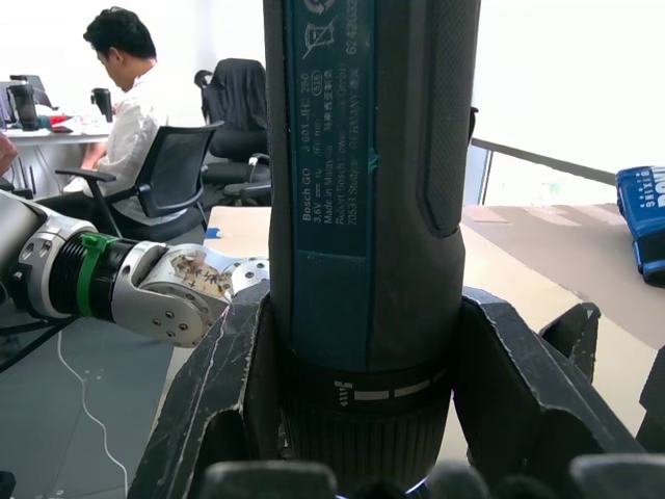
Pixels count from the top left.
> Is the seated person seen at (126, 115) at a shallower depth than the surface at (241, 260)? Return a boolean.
False
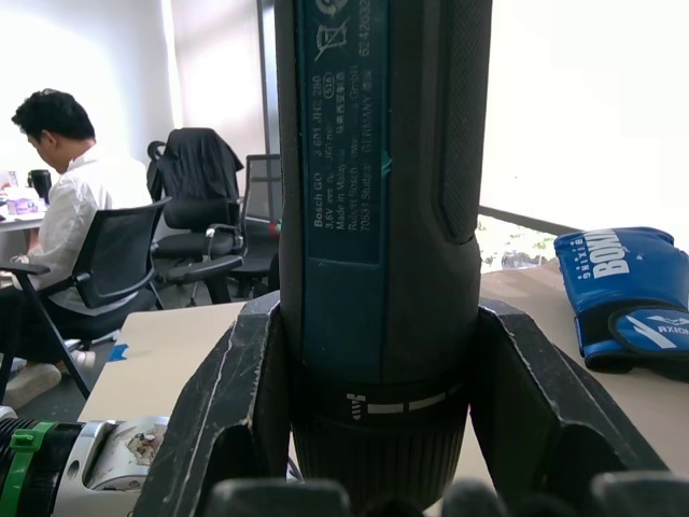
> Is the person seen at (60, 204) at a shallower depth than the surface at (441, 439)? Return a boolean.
False
